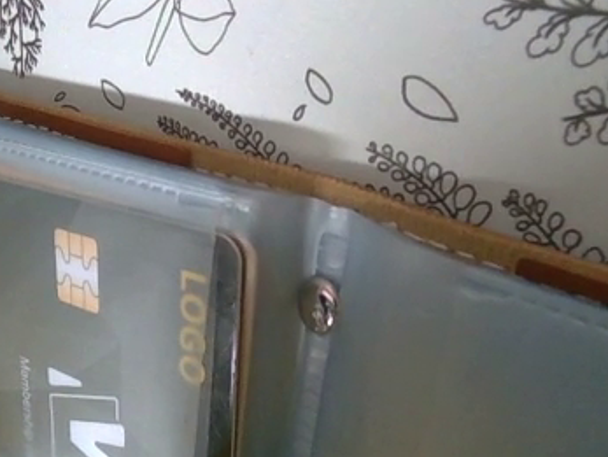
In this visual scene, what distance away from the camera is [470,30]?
71mm

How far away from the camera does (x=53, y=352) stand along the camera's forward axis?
100mm

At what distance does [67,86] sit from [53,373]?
0.04 metres

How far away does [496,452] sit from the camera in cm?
7.1

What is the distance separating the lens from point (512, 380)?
2.72 inches

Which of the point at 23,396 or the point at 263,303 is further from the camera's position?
the point at 23,396

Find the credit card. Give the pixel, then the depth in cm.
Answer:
[90, 349], 9.5 cm

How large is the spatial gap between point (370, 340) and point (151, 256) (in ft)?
0.10

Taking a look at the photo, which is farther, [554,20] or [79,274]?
[79,274]

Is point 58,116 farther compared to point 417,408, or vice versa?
point 58,116

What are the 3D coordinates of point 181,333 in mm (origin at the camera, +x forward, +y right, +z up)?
(86, -16, -13)

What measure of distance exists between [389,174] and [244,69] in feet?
0.07

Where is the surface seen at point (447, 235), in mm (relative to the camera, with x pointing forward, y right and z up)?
(74, 15, -1)

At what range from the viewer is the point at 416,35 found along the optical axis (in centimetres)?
7.4

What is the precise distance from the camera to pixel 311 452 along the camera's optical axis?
8.6 centimetres

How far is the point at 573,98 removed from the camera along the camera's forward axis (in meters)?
0.07

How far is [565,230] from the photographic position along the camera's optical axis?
7.0 cm
